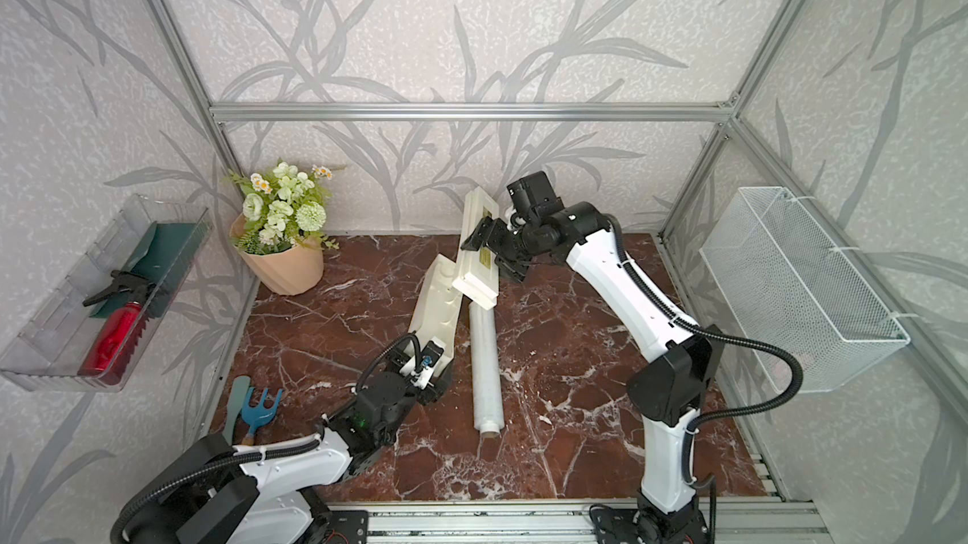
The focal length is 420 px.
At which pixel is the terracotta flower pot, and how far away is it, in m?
(297, 269), 0.970 m
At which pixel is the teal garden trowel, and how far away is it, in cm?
(240, 388), 91.6 cm
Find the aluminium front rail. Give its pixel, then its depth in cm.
(722, 531), 76.3 cm
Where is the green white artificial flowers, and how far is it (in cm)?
(285, 209), 88.3 cm
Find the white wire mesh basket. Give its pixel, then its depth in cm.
(820, 306), 62.4 cm
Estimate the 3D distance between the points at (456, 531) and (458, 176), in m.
0.82
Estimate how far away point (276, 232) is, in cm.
89.2
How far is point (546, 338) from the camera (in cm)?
101.4
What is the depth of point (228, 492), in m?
0.43
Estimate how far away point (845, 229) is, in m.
0.72
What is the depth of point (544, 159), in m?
1.09
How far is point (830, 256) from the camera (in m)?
0.71
